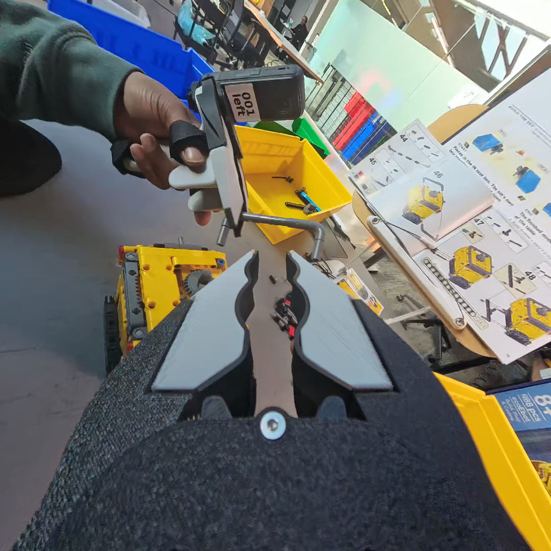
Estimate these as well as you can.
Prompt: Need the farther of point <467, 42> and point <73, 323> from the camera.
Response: point <467, 42>

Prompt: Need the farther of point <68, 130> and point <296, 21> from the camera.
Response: point <296, 21>

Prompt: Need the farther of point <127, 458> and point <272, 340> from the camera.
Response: point <272, 340>

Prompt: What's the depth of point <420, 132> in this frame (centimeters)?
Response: 36.2

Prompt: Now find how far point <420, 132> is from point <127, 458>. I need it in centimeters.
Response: 48.4

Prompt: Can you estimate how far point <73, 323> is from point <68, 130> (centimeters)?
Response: 30.3

